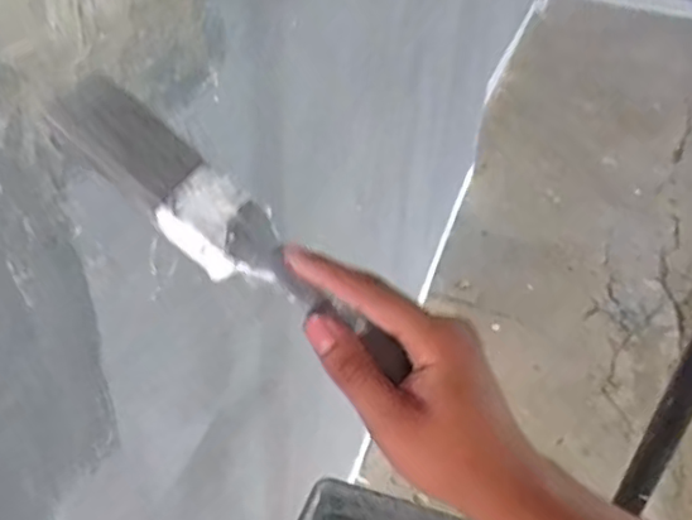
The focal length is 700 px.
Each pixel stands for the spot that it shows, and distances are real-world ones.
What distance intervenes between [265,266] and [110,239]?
0.573 feet

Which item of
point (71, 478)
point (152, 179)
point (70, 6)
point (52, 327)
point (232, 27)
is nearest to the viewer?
point (152, 179)

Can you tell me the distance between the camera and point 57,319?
0.435 m

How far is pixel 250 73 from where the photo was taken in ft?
2.036

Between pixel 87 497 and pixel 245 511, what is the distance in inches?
16.89

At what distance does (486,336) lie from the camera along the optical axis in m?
2.228

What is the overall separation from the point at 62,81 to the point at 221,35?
0.191 m

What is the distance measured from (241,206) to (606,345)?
208.8cm

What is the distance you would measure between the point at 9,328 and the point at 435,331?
0.239m

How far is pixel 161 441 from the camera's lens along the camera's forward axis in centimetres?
64.0

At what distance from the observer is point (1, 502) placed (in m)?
0.428

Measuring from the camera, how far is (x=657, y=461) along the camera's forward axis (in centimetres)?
121.6

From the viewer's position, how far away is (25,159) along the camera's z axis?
37.7 cm

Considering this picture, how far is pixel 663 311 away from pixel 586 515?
7.439 ft

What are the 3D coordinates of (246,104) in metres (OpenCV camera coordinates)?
(-0.087, -0.138, 0.621)

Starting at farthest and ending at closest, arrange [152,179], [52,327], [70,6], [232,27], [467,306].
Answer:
[467,306] > [232,27] > [52,327] > [70,6] > [152,179]

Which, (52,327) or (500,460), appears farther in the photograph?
(52,327)

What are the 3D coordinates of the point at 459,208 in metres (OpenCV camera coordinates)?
(0.407, -0.184, 2.536)

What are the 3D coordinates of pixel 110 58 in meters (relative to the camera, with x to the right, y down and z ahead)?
(-0.144, -0.123, 0.430)

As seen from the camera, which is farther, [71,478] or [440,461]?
[71,478]

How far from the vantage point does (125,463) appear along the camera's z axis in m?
0.571

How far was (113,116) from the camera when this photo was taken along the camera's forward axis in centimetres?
33.0

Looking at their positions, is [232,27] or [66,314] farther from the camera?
[232,27]
